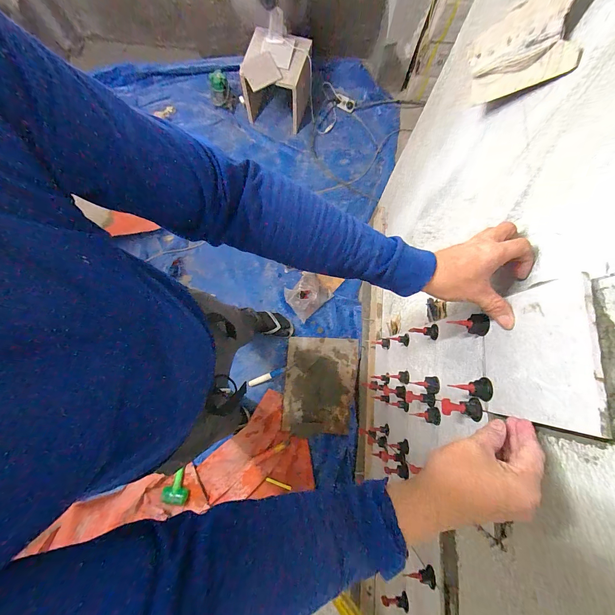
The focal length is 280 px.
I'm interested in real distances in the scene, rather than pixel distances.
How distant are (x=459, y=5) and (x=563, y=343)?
1643 mm

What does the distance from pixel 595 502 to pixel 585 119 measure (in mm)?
385

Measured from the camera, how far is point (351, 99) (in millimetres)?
1669

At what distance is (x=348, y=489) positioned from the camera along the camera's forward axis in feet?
0.95

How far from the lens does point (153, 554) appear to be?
9.96 inches

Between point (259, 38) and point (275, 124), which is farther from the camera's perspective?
point (275, 124)

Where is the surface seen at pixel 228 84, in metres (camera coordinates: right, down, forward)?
(-0.433, -1.218, 1.554)

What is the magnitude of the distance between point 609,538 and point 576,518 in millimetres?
30

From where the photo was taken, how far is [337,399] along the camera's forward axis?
132.8cm

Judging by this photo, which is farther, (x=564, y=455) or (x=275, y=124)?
(x=275, y=124)

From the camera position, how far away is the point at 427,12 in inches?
49.44

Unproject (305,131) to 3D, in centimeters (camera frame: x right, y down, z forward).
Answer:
(-1.4, -100.6, 163.1)

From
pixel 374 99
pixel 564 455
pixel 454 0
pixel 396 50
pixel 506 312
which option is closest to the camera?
pixel 564 455

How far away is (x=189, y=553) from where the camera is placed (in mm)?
258

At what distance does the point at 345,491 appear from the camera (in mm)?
288

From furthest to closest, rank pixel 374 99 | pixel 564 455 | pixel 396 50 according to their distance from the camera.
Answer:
1. pixel 374 99
2. pixel 396 50
3. pixel 564 455

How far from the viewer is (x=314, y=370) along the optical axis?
136.6cm

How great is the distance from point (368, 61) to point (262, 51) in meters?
0.62

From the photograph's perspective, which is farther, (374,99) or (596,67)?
(374,99)

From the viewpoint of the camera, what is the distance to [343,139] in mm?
1679

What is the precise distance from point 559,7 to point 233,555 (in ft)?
2.21

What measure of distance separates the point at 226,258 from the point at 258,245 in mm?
1214

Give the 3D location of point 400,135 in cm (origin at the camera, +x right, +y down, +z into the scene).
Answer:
(57.2, -105.8, 175.4)
